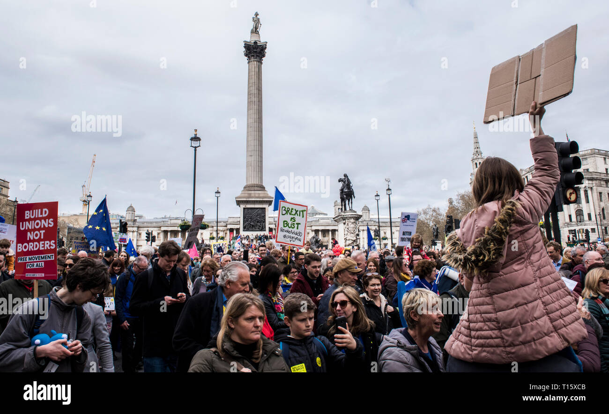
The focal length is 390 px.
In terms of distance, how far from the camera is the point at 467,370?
8.39 ft

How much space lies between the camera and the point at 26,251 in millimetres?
5262

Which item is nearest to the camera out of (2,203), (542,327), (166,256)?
(542,327)

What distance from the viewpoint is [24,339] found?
3.23m

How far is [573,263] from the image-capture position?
29.2 ft

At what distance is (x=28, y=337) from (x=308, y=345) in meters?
2.35

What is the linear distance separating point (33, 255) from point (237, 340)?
3.80 metres

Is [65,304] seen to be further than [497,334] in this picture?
Yes

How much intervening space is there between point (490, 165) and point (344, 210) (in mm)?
32642

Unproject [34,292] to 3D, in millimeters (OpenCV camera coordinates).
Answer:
(-3358, 1059, 4895)

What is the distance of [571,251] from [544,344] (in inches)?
337

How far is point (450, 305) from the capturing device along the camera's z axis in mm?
4668

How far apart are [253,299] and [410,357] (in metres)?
1.34

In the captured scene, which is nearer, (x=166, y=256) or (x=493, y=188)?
(x=493, y=188)

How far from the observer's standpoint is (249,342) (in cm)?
313

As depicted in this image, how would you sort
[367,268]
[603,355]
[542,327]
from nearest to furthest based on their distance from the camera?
[542,327] → [603,355] → [367,268]

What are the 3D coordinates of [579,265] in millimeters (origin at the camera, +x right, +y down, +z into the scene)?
(5162, 1094, 7371)

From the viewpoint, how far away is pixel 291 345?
3.56m

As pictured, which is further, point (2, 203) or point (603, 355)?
point (2, 203)

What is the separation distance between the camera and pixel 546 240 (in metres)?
6.59

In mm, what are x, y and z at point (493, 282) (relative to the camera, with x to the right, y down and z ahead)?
(1183, 472, 2453)

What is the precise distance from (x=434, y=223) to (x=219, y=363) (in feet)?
236

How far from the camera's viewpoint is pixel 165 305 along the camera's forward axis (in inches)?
215
